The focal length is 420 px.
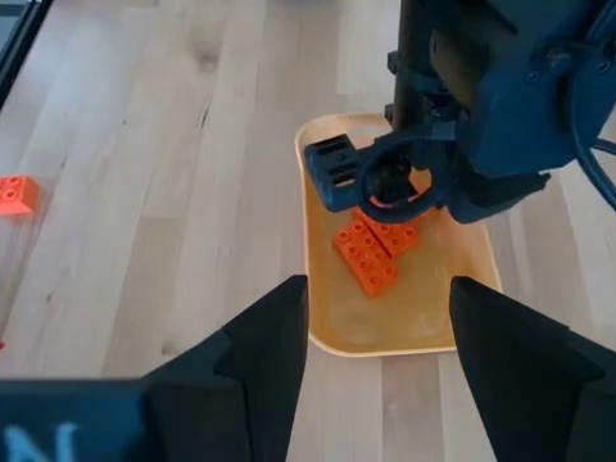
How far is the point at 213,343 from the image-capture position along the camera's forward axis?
0.232ft

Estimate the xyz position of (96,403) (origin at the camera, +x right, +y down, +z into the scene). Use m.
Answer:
(-0.018, 0.014, 0.036)

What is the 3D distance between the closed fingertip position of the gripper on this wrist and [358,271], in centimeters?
26.4

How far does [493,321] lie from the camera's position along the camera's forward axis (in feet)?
0.257

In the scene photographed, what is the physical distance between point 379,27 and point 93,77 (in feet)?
1.177

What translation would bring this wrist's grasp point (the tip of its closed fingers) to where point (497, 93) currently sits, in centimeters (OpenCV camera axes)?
(5.8, -7.3, 5.1)

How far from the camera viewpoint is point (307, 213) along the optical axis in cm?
35.6

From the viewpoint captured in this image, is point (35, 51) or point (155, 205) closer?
point (155, 205)

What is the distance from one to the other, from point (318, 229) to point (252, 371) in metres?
0.337

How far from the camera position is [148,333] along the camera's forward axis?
1.234 ft

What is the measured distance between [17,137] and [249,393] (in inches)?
21.12

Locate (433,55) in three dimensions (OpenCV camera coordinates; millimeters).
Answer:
(62, -86, 200)

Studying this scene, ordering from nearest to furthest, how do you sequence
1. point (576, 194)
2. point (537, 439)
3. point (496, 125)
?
point (537, 439) < point (496, 125) < point (576, 194)

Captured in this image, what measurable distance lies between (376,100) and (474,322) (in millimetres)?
425

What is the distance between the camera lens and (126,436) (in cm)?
3.7

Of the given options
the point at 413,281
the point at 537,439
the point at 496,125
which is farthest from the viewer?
the point at 413,281

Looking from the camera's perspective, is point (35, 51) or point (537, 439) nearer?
point (537, 439)

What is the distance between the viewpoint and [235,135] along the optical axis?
463mm

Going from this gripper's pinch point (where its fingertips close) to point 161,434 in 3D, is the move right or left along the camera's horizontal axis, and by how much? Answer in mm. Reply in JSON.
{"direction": "left", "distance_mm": 31}

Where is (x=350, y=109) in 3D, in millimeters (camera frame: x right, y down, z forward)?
(50, -139, 470)

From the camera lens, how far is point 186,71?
50.8cm

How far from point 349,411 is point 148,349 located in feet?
0.595

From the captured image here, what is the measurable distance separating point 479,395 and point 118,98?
1.702 feet

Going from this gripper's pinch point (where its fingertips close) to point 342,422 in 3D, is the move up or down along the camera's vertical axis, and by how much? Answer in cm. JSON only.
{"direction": "down", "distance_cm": 13.8}

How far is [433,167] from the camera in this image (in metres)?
0.262

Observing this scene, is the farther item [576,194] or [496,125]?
[576,194]

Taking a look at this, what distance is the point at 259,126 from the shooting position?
1.532 feet
